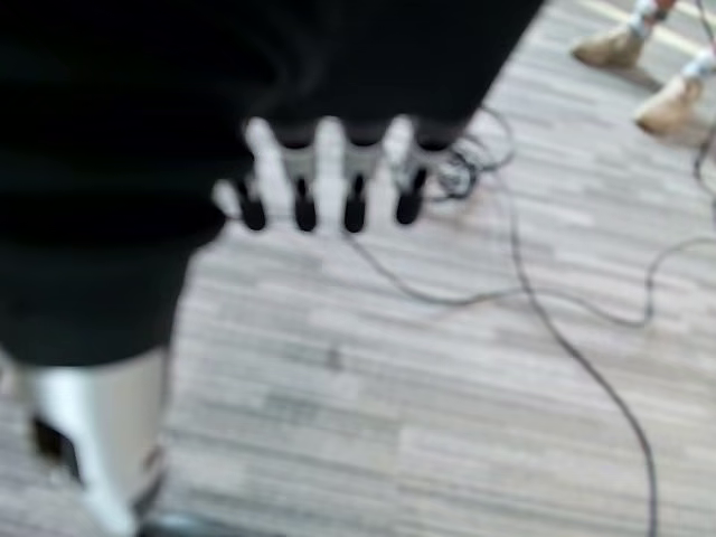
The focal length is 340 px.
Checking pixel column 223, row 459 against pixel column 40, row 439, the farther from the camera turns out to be pixel column 223, row 459.
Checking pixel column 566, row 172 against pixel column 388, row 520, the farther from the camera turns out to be pixel column 566, row 172.
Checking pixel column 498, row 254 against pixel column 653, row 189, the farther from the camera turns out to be pixel column 653, row 189.
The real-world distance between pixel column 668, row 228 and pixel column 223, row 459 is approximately 79 cm.
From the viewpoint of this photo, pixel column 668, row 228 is 61 cm away.
